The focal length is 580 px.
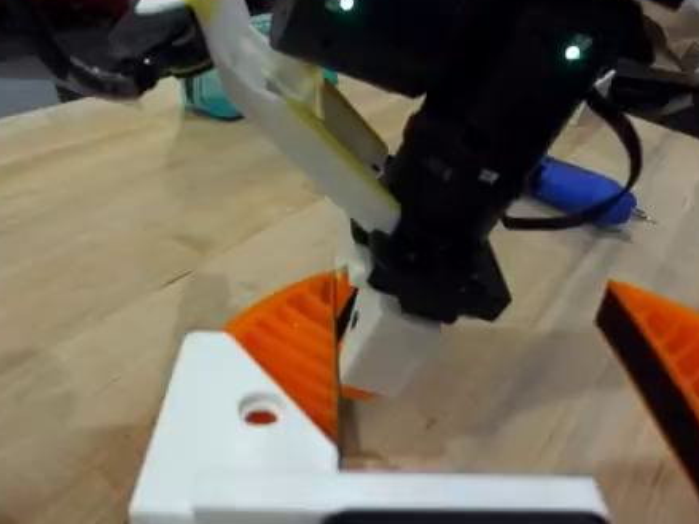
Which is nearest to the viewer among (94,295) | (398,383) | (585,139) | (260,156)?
(398,383)

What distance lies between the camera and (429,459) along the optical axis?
0.337 metres

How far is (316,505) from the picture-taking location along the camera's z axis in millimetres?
83

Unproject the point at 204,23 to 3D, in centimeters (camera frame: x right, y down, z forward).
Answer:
(-4.9, -8.1, 19.6)

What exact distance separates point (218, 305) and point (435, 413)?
0.548 feet

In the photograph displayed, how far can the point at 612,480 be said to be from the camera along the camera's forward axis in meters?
0.343

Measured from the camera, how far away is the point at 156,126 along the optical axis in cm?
61.9

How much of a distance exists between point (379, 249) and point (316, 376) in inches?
4.75

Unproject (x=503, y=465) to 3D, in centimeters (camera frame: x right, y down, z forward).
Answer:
(9.0, 11.9, 34.1)

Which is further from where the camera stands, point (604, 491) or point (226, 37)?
point (604, 491)

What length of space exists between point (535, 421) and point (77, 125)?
522mm

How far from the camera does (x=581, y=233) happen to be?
566 millimetres

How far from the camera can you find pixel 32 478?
291mm

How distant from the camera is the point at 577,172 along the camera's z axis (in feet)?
1.906

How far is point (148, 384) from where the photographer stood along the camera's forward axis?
0.347 metres

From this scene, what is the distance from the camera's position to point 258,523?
0.085 metres

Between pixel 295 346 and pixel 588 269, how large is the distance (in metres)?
0.444

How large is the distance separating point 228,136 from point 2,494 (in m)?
0.426

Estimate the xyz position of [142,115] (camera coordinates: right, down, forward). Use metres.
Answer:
(-0.228, -0.161, 0.635)

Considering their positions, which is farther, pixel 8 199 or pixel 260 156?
pixel 260 156

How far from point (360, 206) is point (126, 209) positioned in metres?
0.320

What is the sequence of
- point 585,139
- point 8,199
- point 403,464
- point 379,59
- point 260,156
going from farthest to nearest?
point 585,139, point 260,156, point 8,199, point 403,464, point 379,59
